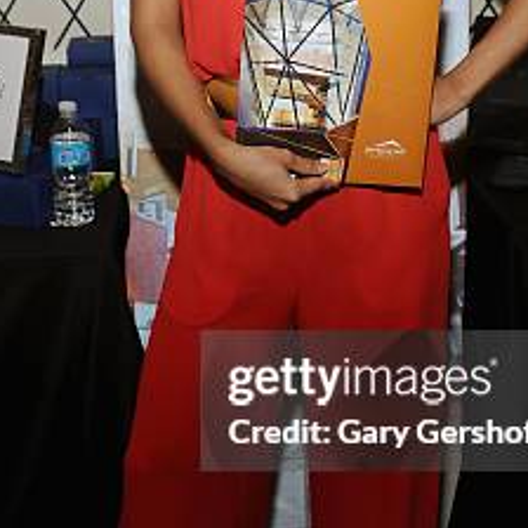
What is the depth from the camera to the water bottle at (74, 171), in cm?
193.9
